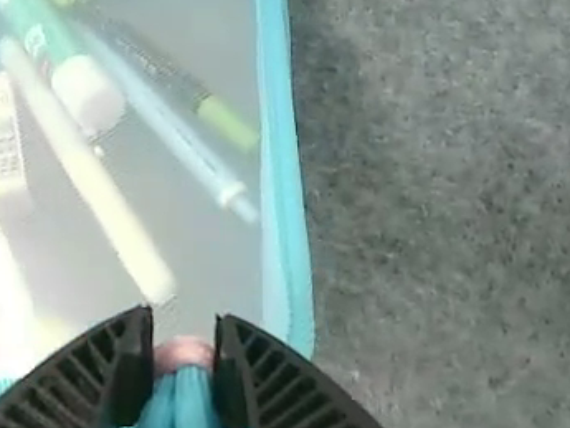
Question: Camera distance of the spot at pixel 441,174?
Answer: 13.1 in

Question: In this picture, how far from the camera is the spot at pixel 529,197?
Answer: 13.0 in

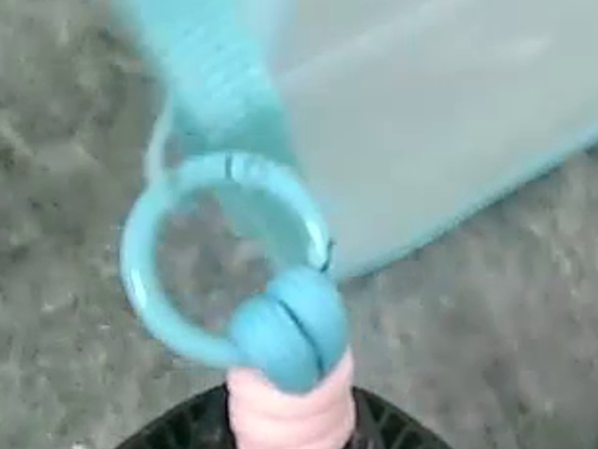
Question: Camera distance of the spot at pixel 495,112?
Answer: 8.6 in

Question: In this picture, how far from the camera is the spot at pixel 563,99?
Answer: 8.7 in

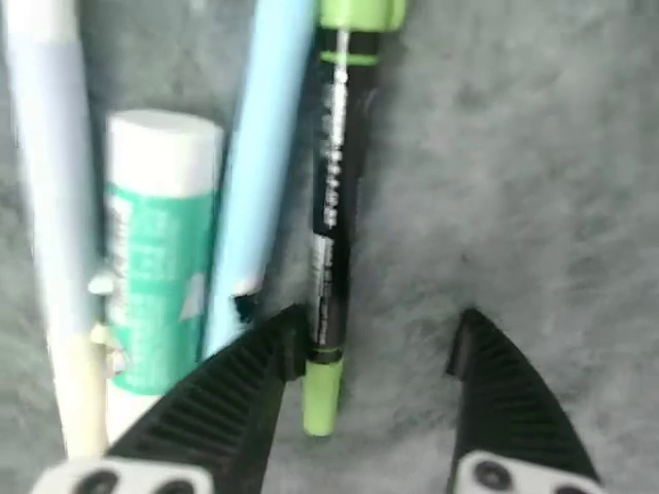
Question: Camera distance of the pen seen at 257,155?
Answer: 3.5 in

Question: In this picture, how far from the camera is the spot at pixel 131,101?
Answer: 3.8 in

